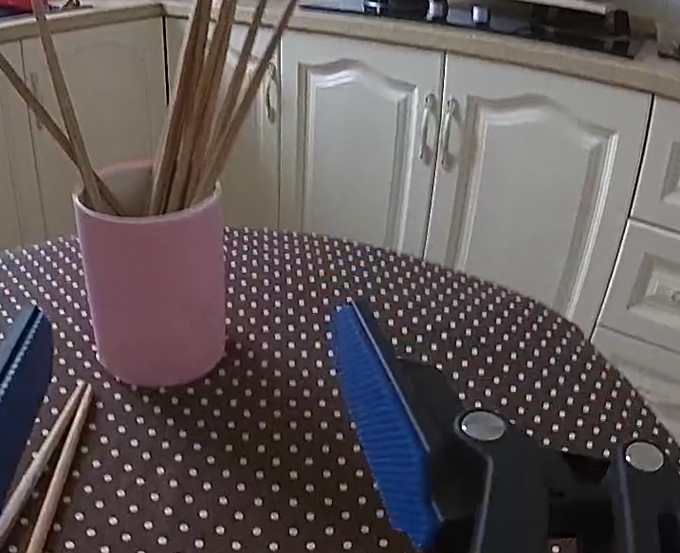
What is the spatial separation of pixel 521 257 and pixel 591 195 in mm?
194

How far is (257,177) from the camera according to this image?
1.443 m

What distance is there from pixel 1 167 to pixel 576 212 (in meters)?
1.218

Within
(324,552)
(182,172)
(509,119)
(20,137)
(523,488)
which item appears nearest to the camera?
(523,488)

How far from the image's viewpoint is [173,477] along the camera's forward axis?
266mm

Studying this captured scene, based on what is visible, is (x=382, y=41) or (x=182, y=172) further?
(x=382, y=41)

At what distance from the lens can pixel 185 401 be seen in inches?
12.27

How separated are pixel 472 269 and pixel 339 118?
42.9 centimetres

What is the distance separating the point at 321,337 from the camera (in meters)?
0.372

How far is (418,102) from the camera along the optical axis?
3.609 ft

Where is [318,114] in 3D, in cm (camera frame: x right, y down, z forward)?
(-4.3, -35.4, 125.3)

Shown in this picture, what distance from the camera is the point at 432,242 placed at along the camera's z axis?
122.4 centimetres

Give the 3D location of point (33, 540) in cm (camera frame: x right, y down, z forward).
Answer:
(-12.3, 12.3, 21.4)

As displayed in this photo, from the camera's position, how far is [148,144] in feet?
4.937

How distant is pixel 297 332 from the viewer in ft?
1.229

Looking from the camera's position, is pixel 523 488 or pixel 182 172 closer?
pixel 523 488

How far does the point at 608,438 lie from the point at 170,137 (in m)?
0.306

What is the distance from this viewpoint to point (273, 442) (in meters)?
0.294

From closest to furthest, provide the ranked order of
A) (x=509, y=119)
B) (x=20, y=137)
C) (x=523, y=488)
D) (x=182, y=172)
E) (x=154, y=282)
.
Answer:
(x=523, y=488) → (x=154, y=282) → (x=182, y=172) → (x=509, y=119) → (x=20, y=137)

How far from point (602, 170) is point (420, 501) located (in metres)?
1.003

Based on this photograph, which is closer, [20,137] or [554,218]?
[554,218]

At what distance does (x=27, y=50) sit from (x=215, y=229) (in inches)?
43.81

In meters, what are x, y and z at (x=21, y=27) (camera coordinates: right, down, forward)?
(-0.688, -0.540, 1.057)
